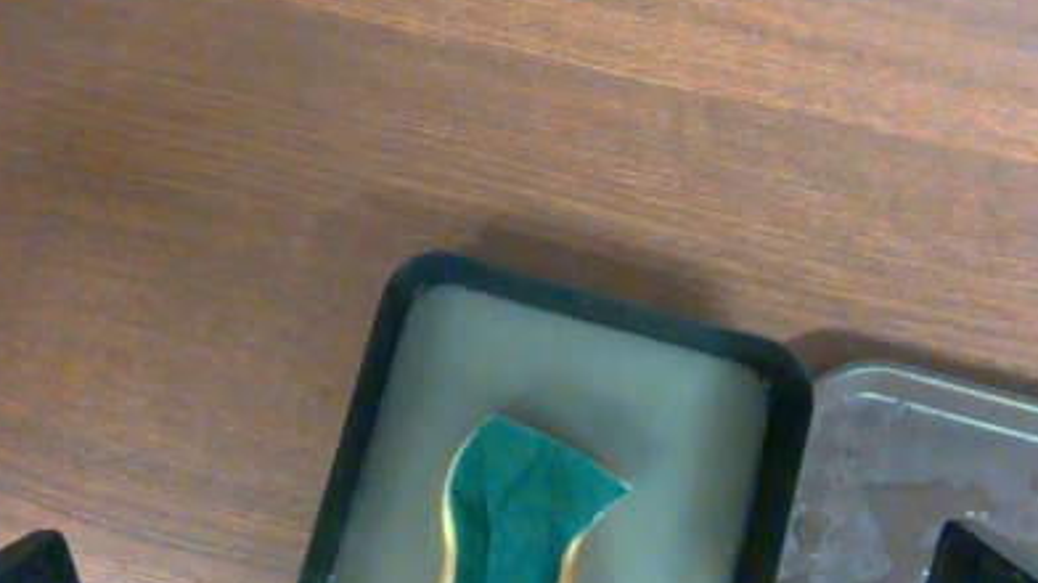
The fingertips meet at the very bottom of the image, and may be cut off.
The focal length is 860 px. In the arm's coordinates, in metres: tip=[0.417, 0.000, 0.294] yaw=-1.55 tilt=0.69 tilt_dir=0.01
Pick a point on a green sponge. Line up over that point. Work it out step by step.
Green sponge: at (528, 491)
Going straight down, the gripper lands at: (500, 498)
Offset right in the image: about 0.011 m
Offset up in the image: about 0.003 m
Image right, in the arm's axes = (cos(yaw), sin(yaw)) = (cos(-1.55), sin(-1.55)) = (0.021, -1.000)
Image up, in the arm's axes = (-sin(yaw), cos(yaw)) = (1.000, 0.021)
Move = offset right * image right + offset up * image up = 0.011 * (0.021, -1.000) + 0.003 * (1.000, 0.021) = (0.003, -0.011) m
New position = tip + move = (0.417, 0.000) + (0.003, -0.011) = (0.420, -0.011) m
Length of the move = sqrt(0.003^2 + (-0.011)^2) = 0.011 m
Lined up before moving (within 0.02 m)? 0.011 < 0.02, so yes
